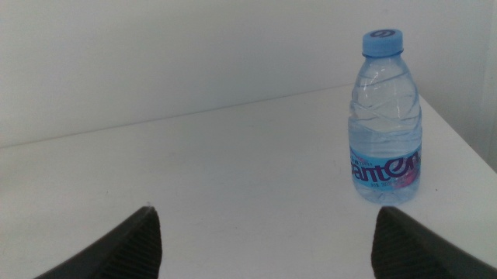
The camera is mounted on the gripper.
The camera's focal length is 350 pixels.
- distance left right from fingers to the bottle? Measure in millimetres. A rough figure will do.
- 112 millimetres right.
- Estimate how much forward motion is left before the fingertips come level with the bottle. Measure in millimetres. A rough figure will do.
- ~190 millimetres.
